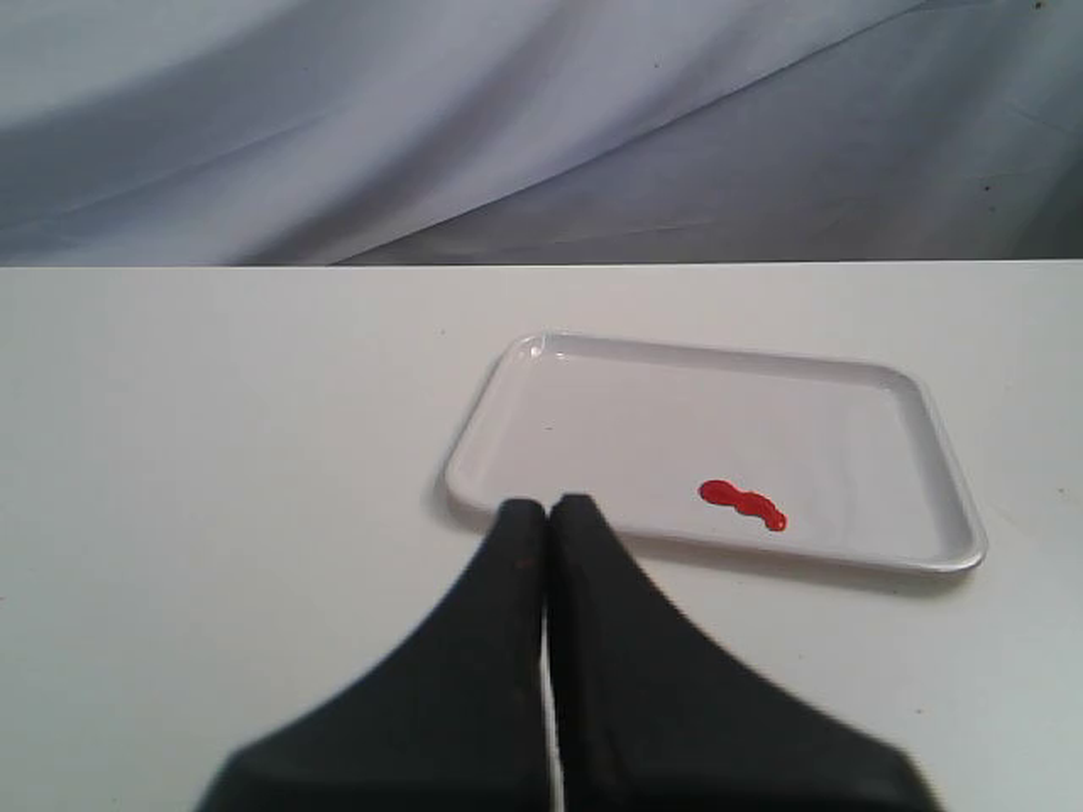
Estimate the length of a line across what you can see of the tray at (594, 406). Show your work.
True size ≈ 26.8 cm
Edge pixels: (470, 412), (961, 478)
Size in the image = √((961 − 470)² + (478 − 412)²) = 495 px
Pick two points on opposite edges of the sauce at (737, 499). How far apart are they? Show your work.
True size ≈ 4.7 cm
Edge pixels: (703, 484), (788, 522)
Size in the image = √((788 − 703)² + (522 − 484)²) = 93 px
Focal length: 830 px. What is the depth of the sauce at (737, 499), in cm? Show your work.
Depth = focal length × true size ÷ size in the image = 830 × 4.7 ÷ 93 = 41.9 cm
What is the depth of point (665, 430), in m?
0.488
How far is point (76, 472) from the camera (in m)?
0.465
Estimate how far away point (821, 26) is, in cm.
106.8
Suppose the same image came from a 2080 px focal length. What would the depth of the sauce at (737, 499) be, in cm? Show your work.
Depth = focal length × true size ÷ size in the image = 2080 × 4.7 ÷ 93 = 105.1 cm
